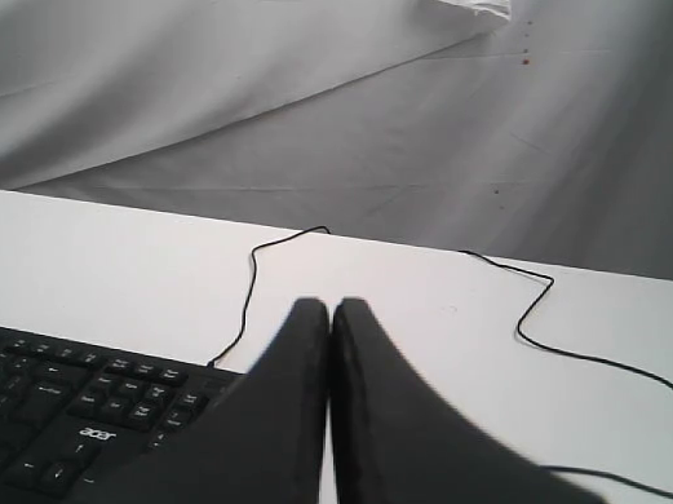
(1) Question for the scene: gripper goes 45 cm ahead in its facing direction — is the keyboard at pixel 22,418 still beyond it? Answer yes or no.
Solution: no
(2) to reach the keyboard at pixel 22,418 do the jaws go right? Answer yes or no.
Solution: no
